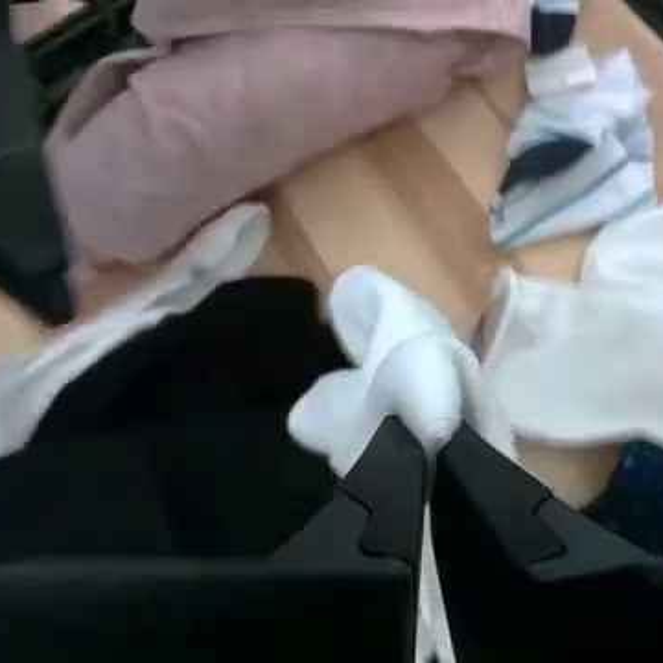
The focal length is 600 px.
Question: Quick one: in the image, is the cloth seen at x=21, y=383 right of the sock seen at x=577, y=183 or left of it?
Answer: left

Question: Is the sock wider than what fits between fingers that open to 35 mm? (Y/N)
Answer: Y

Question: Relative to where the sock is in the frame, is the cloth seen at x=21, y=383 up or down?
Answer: down

